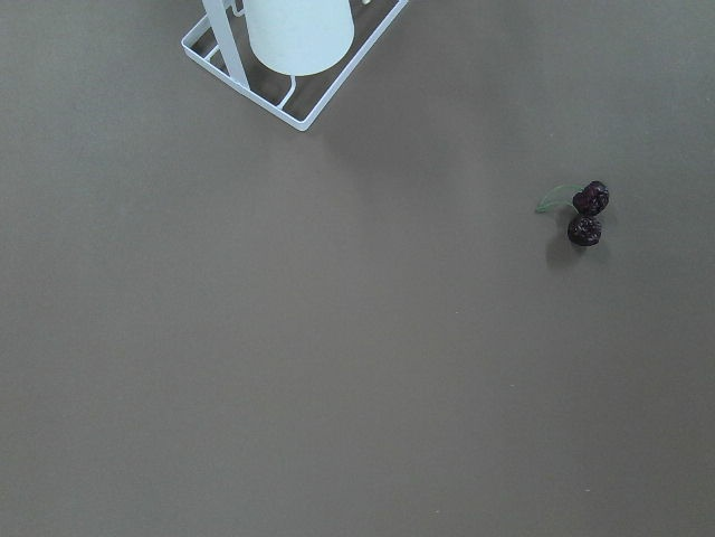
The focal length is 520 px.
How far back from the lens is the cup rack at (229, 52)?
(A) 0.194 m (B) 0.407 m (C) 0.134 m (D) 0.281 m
B
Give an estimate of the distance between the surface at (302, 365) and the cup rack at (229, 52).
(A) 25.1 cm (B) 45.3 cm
A
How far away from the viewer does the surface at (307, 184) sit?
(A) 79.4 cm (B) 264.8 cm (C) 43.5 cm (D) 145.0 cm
C
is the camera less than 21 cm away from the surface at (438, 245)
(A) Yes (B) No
B
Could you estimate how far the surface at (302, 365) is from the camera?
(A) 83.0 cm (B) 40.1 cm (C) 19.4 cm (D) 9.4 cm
B
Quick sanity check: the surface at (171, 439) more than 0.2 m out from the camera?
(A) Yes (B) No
A
